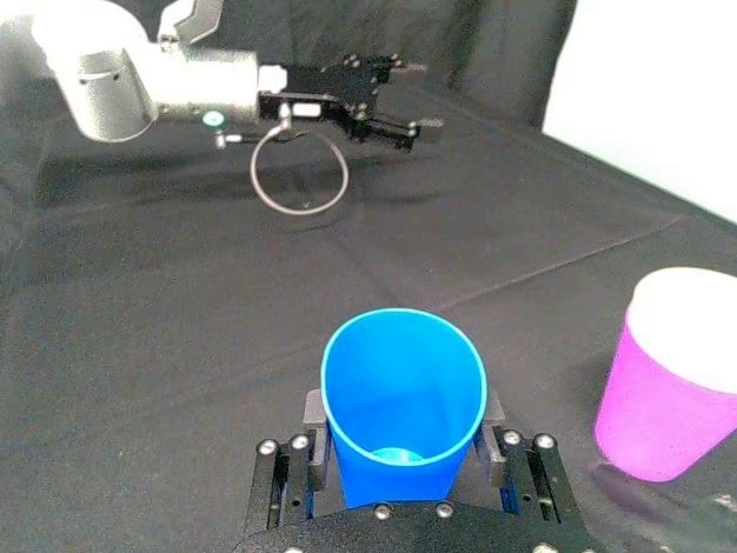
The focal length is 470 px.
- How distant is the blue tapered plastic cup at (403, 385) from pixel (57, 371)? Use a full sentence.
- The distance separating pixel (57, 371) and the blue tapered plastic cup at (403, 385) is roughly 0.223 meters.
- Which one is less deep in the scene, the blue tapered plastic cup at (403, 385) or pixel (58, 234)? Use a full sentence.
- Of the blue tapered plastic cup at (403, 385) and pixel (58, 234), the shallower in depth is the blue tapered plastic cup at (403, 385).
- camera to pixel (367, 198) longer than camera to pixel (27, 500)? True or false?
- True
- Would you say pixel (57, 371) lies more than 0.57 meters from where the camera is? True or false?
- False
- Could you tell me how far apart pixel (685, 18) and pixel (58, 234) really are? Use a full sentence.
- The segment joining pixel (685, 18) and pixel (58, 234) has a length of 0.848 meters.
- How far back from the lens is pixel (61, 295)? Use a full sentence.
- By my estimate, pixel (61, 295) is 0.339 meters from the camera.
